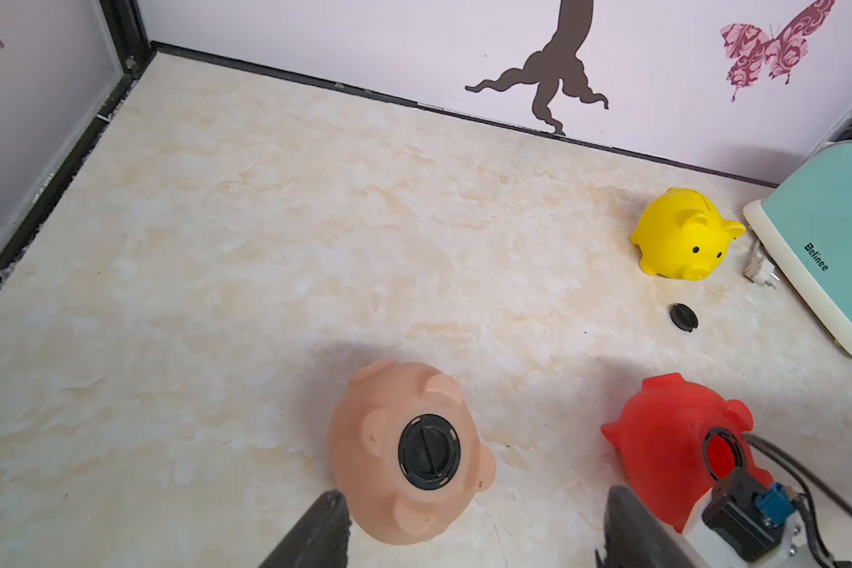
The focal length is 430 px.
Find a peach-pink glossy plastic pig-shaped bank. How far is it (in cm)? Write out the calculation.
Location: (412, 451)
Endpoints: (335, 482), (471, 417)
Apparent span = √((471 − 335)² + (482 − 417)²) = 151 px
True span ≈ 9.8 cm
Distance from the camera = focal length × true span ÷ apparent span = 430 × 9.8 ÷ 151 = 27.9 cm
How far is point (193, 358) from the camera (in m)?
0.363
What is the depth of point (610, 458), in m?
0.420
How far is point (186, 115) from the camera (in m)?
0.512
